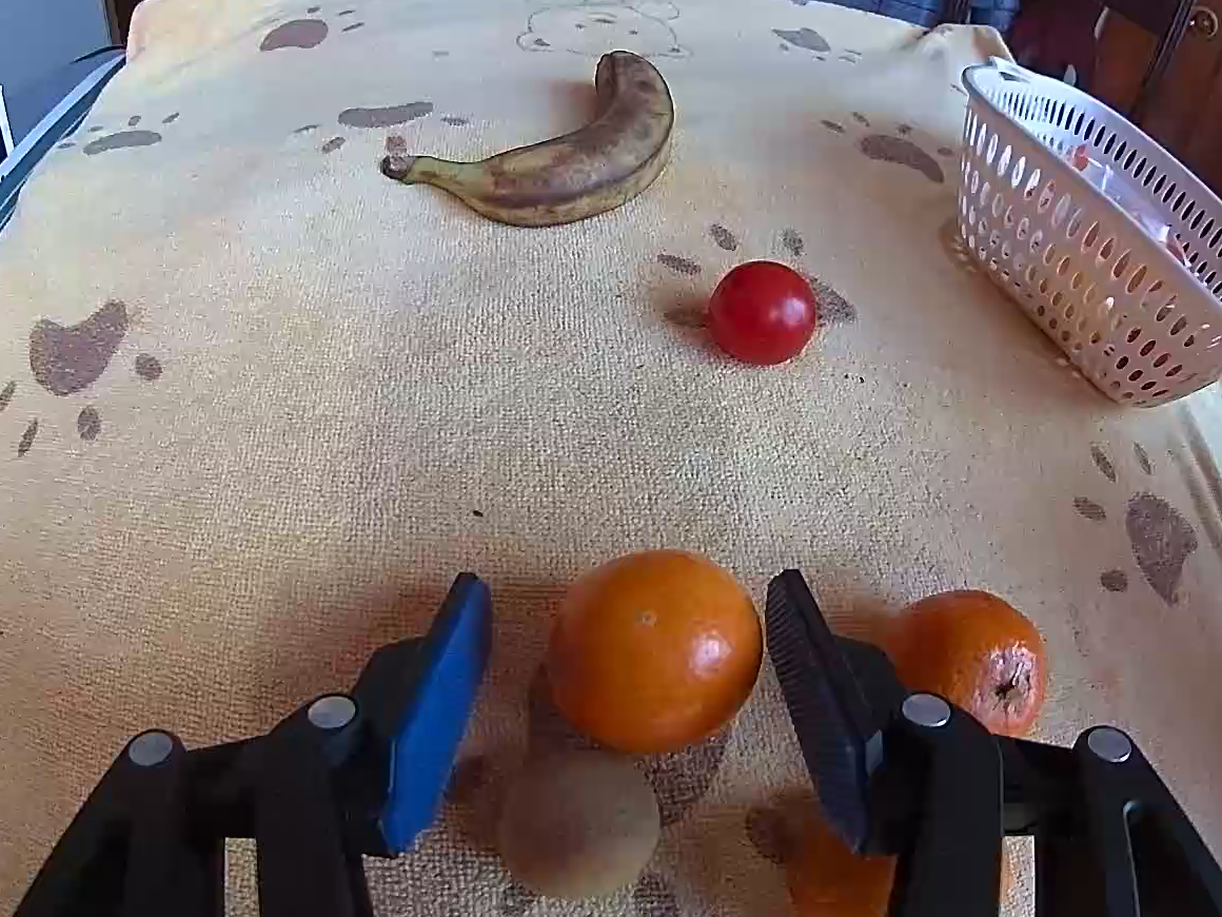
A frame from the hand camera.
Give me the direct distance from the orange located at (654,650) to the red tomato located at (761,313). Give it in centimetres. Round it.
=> roughly 11cm
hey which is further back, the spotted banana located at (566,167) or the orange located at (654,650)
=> The more distant is the spotted banana.
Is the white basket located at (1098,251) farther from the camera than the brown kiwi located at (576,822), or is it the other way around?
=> It's the white basket.
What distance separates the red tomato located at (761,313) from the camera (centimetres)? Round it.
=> 17cm.
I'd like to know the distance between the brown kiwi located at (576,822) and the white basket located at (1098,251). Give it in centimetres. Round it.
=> My estimate is 22cm.
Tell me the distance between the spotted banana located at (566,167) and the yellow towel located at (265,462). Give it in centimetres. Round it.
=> That's roughly 13cm.
